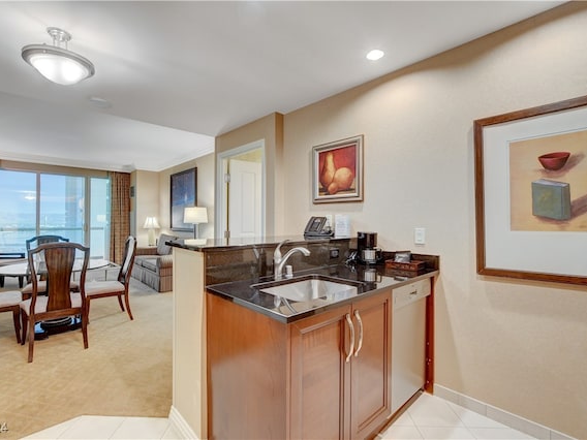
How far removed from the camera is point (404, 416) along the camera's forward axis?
1.89 m

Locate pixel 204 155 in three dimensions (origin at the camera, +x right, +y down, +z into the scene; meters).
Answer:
(-1.78, -1.28, 5.73)

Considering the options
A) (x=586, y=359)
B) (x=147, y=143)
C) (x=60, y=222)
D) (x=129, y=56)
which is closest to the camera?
(x=586, y=359)

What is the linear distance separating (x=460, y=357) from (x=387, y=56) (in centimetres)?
215

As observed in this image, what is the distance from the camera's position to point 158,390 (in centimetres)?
210

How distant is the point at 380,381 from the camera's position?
1636mm

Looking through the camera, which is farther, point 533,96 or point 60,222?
point 60,222

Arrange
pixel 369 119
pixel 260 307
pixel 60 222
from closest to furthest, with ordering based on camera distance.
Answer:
1. pixel 260 307
2. pixel 369 119
3. pixel 60 222

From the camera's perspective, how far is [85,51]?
1.94 meters

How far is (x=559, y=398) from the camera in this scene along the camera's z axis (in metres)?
1.68

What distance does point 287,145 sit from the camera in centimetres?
319

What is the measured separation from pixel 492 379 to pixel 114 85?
11.7 ft

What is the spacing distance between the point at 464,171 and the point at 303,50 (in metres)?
1.37

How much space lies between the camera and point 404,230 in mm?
2299

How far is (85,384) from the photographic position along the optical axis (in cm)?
214

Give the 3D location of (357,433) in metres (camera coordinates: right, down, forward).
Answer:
(0.31, 1.05, 1.46)

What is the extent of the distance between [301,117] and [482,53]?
1.59 meters

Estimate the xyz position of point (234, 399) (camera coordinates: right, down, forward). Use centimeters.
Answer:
(-28, 85, 138)

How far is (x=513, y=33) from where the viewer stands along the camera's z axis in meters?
1.82

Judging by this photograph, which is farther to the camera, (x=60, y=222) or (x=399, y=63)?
(x=60, y=222)

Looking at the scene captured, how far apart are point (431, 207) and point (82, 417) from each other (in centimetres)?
270

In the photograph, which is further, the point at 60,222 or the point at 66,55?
the point at 60,222

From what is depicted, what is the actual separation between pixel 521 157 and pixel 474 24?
85 centimetres
